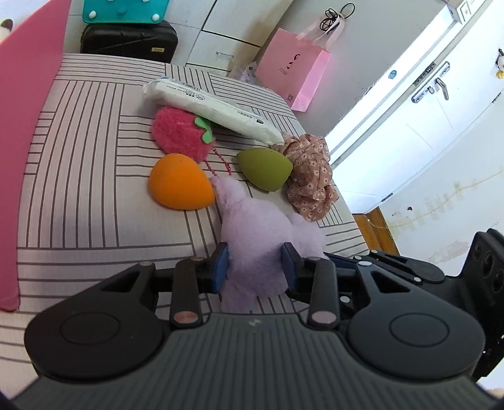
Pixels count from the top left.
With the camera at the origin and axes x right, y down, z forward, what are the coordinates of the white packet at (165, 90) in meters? (-0.072, -0.087, 0.170)
